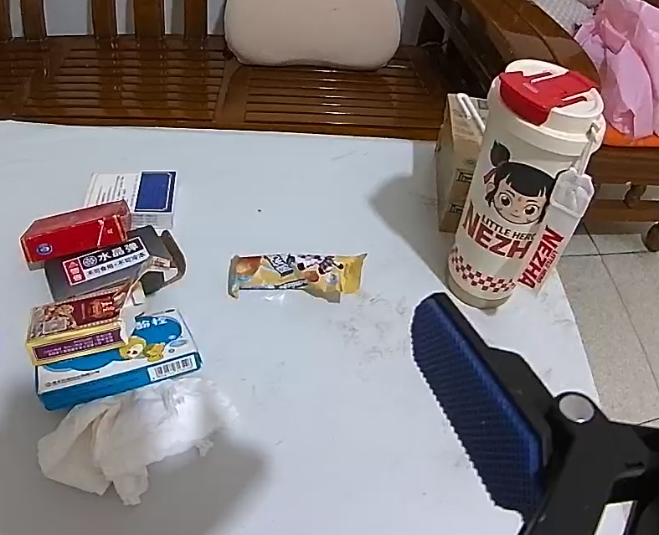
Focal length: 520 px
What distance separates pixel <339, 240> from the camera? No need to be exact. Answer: approx. 47 cm
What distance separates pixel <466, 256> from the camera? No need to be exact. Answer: approx. 40 cm
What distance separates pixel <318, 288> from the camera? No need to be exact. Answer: approx. 42 cm
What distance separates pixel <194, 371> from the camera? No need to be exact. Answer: approx. 34 cm
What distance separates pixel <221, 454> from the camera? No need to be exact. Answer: approx. 32 cm
